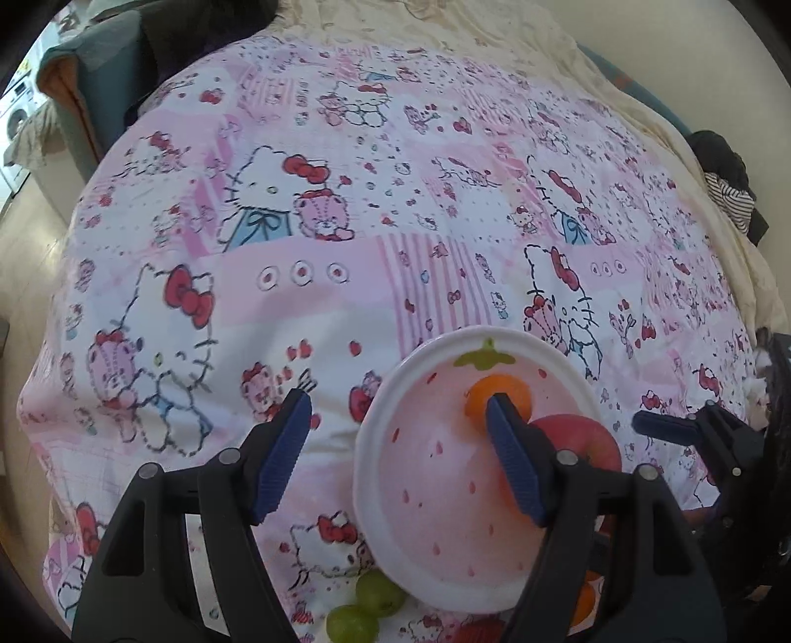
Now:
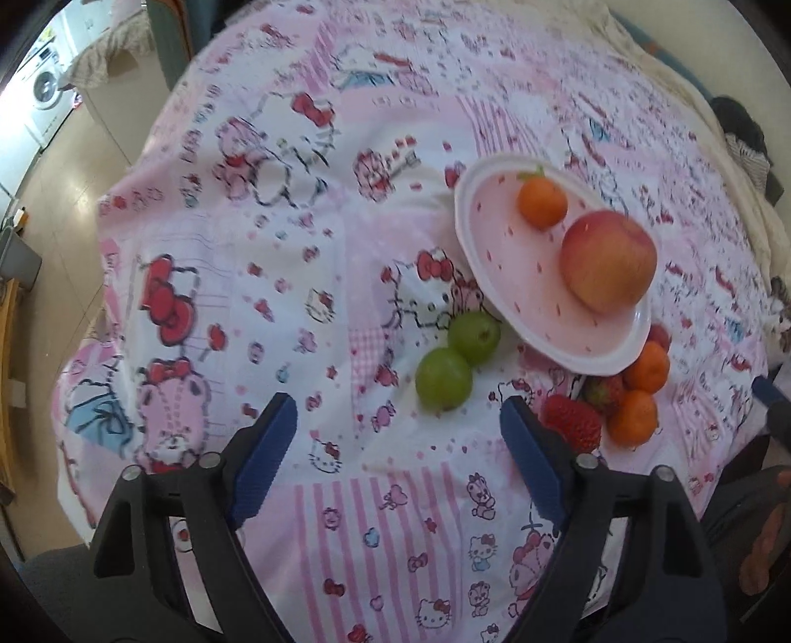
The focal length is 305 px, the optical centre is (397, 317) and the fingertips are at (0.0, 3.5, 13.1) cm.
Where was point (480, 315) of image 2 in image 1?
[384, 584]
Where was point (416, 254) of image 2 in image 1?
[316, 517]
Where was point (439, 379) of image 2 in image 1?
[344, 635]
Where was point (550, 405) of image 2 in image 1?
[461, 636]
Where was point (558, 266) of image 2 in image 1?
[497, 482]
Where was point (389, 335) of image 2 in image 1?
[298, 592]
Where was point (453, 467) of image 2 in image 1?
out of view
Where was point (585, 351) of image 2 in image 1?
[515, 571]
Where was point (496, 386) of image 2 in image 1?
[407, 624]
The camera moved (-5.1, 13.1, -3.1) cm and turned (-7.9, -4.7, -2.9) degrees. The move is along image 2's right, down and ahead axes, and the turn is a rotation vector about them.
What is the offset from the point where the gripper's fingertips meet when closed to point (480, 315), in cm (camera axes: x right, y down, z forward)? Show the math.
Same point in image 1: (384, 584)
Lens distortion: too large to triangulate
Depth: about 17.1 cm
Right of the camera = (x - centre x) * depth / focal length = (480 - 397) * 17.1 / 305 = 4.7 cm
Down from the camera = (y - centre y) * depth / focal length = (315 - 317) * 17.1 / 305 = -0.1 cm
Offset = (right, down, depth) - fingertips = (4.7, -0.1, 17.1) - (0.0, 3.5, 13.1) = (4.7, -3.6, 4.0) cm
Between the fingers? no
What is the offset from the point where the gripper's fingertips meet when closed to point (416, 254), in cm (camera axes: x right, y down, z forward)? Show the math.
Same point in image 1: (316, 517)
Lens distortion: too large to triangulate
Depth: about 19.1 cm
Right of the camera = (x - centre x) * depth / focal length = (416 - 397) * 19.1 / 305 = 1.2 cm
Down from the camera = (y - centre y) * depth / focal length = (254 - 317) * 19.1 / 305 = -3.9 cm
Offset = (right, down, depth) - fingertips = (1.2, -3.9, 19.1) - (0.0, 3.5, 13.1) = (1.2, -7.4, 6.0) cm
Between the fingers? no
